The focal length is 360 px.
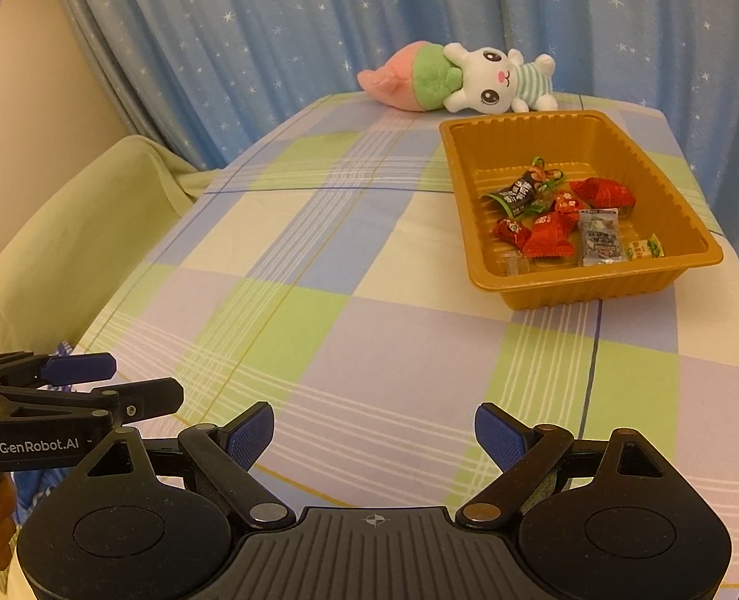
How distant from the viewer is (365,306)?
32.9 centimetres

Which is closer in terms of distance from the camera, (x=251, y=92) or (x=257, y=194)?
(x=257, y=194)

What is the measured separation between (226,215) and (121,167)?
0.98m

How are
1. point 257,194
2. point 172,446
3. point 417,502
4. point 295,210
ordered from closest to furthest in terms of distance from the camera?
point 172,446, point 417,502, point 295,210, point 257,194

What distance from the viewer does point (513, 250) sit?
0.32m

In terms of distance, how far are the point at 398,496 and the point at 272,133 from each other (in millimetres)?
754

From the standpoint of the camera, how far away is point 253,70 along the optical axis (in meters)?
0.88

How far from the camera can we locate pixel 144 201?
3.904 feet

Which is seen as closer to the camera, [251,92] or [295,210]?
[295,210]

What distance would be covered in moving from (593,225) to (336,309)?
25.4cm

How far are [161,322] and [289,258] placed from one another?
184 millimetres

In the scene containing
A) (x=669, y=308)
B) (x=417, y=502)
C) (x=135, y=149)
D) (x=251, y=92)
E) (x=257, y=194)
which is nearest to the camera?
(x=417, y=502)

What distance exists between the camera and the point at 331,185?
494 mm

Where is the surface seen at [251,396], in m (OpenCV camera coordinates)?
(-0.102, 0.083, 0.296)

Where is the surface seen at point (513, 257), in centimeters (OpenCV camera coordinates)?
(12.7, -3.9, 30.4)

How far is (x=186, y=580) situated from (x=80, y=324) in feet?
4.78

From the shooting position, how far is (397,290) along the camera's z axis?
13.06 inches

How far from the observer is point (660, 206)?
24.9cm

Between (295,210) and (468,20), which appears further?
(468,20)

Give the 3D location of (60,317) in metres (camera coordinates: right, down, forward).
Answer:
(-1.116, 0.042, 0.961)

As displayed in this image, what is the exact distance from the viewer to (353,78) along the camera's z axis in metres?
0.81

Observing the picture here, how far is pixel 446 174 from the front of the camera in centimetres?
43.7

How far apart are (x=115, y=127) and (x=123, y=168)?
35.4 cm
